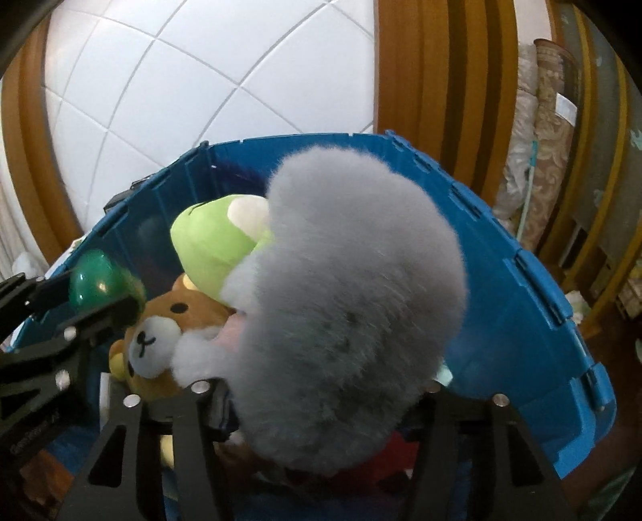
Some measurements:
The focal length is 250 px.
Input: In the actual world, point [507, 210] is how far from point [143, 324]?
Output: 106.0 cm.
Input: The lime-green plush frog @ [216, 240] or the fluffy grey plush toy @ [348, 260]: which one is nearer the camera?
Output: The fluffy grey plush toy.
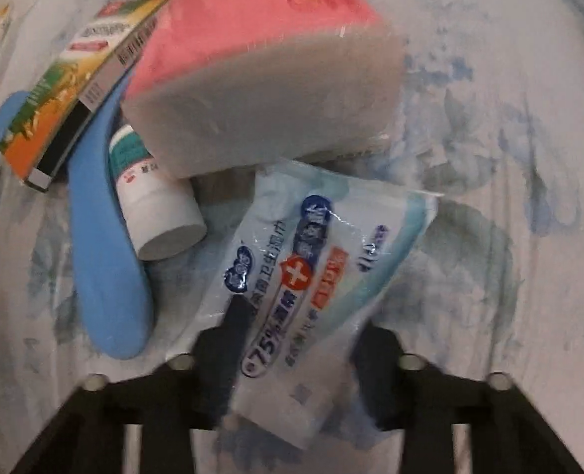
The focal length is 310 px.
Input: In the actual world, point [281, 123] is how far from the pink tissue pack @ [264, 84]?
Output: 1.6 cm.
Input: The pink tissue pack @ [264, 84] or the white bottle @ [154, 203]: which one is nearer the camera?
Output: The pink tissue pack.
